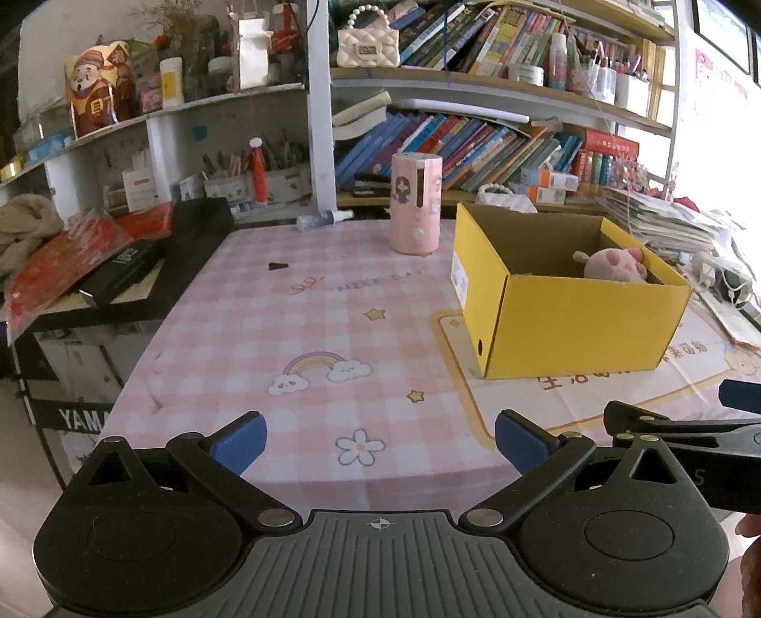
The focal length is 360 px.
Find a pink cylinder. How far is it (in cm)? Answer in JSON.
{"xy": [415, 202], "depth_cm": 54.2}
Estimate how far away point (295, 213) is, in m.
0.817
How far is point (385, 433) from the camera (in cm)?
30.1
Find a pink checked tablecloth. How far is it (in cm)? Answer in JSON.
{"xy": [295, 333], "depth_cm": 41.8}
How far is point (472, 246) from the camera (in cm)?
40.0
